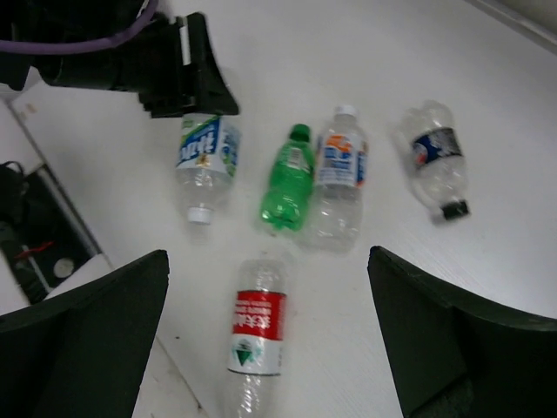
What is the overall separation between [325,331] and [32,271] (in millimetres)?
440

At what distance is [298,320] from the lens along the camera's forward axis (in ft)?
1.420

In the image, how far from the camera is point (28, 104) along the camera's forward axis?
2.024 feet

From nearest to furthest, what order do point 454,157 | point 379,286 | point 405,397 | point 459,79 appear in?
point 405,397
point 379,286
point 454,157
point 459,79

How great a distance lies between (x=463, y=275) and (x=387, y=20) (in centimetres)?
42.0

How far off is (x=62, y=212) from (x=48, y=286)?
0.113 meters

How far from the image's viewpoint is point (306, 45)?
1.864 ft

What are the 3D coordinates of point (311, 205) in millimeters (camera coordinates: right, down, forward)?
(38, -8, 430)

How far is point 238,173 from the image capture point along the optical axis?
51.1 centimetres

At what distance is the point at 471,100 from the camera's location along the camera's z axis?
1.618ft

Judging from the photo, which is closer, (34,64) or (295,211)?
(34,64)

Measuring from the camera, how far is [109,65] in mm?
299

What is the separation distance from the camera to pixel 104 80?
0.995 ft

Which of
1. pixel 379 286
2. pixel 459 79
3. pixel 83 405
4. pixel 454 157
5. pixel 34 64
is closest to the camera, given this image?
pixel 83 405

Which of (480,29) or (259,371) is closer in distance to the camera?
(259,371)

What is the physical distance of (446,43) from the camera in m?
0.530

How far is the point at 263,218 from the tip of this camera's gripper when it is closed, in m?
0.286

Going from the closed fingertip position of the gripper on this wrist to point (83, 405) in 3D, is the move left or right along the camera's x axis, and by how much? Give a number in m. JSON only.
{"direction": "left", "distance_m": 0.044}

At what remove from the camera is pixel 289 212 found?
42.1 centimetres

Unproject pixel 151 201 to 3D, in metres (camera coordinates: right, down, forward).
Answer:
(-0.193, -0.015, 0.518)

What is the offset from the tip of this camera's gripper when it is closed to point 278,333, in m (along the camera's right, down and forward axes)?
(0.003, 0.119, 0.241)

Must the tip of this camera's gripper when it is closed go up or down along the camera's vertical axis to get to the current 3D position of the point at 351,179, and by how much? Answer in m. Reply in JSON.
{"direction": "up", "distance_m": 0.057}

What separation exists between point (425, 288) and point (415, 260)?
1.201 ft

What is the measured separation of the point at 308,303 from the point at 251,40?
446mm

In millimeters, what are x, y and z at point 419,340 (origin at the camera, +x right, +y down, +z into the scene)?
(39, 36, 96)

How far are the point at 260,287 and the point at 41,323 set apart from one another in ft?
1.074

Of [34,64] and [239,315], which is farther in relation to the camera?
[239,315]
